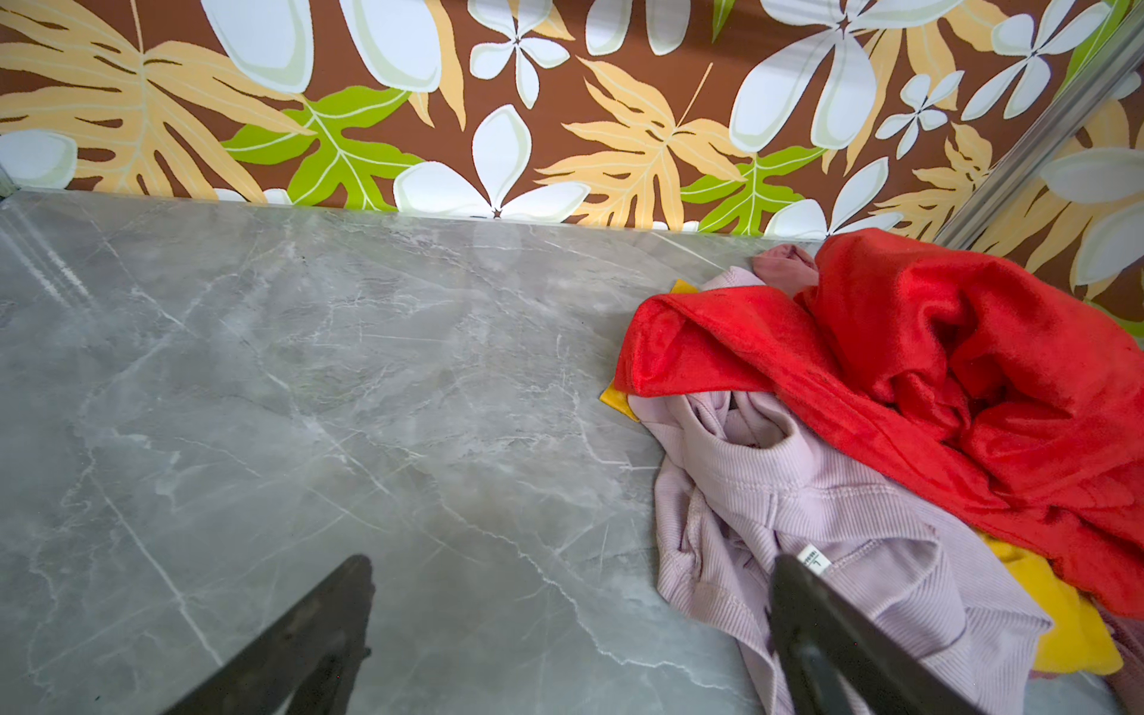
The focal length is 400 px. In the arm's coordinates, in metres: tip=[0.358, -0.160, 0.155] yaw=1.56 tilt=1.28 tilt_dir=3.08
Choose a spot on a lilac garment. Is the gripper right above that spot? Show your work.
Lilac garment: pixel (836, 515)
Spot straight below the gripper: (514, 695)
Gap right in the picture ~ 0.151 m
Gap up in the picture ~ 0.059 m
Picture right, in the arm's axes = (cos(yaw), sin(yaw)) = (cos(1.56), sin(1.56)) = (0.011, 1.000)
Picture up, in the arm's axes = (-sin(yaw), cos(yaw)) = (-1.000, 0.011)
Move = gap right * picture right + gap up * picture up = 0.151 * (0.011, 1.000) + 0.059 * (-1.000, 0.011) = (-0.057, 0.152) m
Target = tip + move = (0.358, -0.160) + (-0.057, 0.152) = (0.301, -0.008) m
Distance to move = sqrt((-0.057)**2 + 0.152**2) = 0.162 m
Lined up (within 0.02 m)? 0.162 >= 0.02, so no
